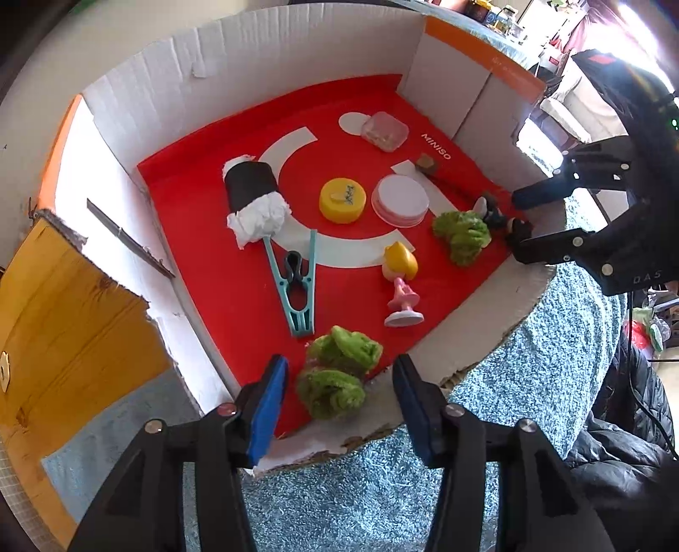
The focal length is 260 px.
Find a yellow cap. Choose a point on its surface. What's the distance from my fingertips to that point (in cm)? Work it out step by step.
Where the fingertips would meet: pixel (341, 363), depth ~ 13.1 cm
Yellow cap: pixel (343, 196), depth ~ 15.7 cm
Forward = object depth - fingertip depth = 15.7 - 13.1 = 2.6 cm
Right of the fingertips ~ 0.1 cm
Down from the fingertips ~ -9.7 cm
Distance = sqrt(forward**2 + right**2 + down**2) = sqrt(2.6**2 + 0.1**2 + (-9.7)**2) = 10.0 cm
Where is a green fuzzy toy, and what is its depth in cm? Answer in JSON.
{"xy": [465, 232], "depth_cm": 14.9}
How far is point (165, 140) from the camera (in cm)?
13.5
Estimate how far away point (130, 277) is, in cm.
8.5
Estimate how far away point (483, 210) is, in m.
0.166
